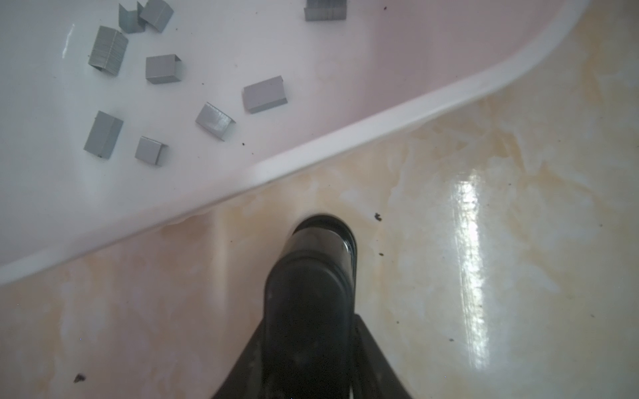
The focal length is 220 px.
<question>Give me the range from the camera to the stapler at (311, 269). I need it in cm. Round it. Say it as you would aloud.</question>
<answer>Six centimetres.</answer>
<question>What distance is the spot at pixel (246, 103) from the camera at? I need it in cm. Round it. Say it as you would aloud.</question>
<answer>Thirteen centimetres.</answer>
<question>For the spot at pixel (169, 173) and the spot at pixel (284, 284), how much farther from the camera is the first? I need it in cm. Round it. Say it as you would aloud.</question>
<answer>Seven centimetres.</answer>
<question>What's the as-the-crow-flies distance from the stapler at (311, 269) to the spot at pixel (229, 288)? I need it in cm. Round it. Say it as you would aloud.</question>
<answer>Nine centimetres.</answer>
